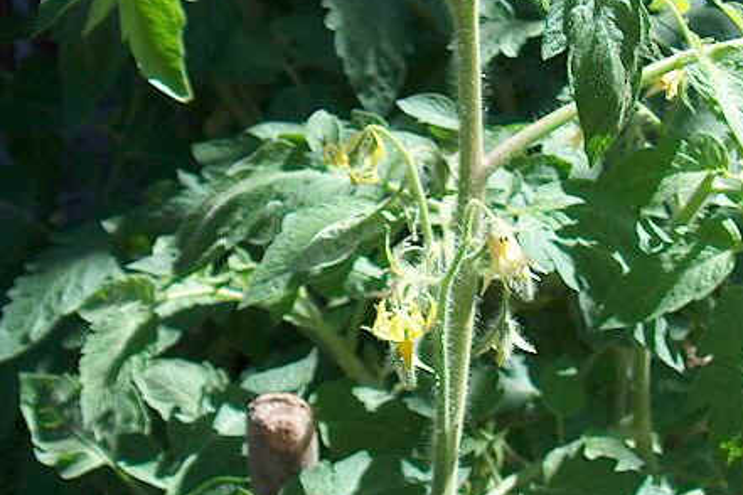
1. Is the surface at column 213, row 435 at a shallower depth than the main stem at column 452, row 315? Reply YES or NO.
NO
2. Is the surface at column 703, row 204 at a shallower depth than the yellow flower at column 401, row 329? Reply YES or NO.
NO
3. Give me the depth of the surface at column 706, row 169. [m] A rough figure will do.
0.84
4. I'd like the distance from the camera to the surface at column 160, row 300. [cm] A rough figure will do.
94
